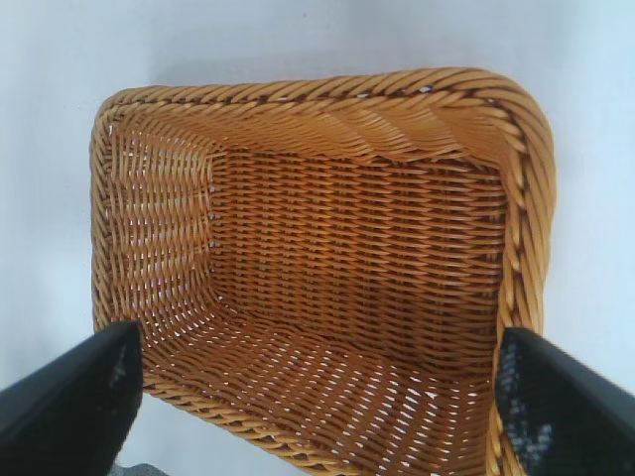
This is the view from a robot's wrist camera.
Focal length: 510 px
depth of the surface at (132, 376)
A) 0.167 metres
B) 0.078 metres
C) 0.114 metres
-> C) 0.114 metres
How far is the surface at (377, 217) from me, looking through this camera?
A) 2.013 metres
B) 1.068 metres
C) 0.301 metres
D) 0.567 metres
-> C) 0.301 metres
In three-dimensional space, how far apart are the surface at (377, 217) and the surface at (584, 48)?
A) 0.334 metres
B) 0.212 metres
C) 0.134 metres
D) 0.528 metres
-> C) 0.134 metres
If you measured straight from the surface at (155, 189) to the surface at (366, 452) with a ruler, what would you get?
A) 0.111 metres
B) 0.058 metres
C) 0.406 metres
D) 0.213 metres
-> D) 0.213 metres
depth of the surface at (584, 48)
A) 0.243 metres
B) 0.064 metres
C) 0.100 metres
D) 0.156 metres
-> A) 0.243 metres
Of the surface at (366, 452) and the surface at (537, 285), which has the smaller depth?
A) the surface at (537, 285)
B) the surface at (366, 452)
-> A) the surface at (537, 285)
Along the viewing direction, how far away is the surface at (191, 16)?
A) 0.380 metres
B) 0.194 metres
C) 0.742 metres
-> A) 0.380 metres
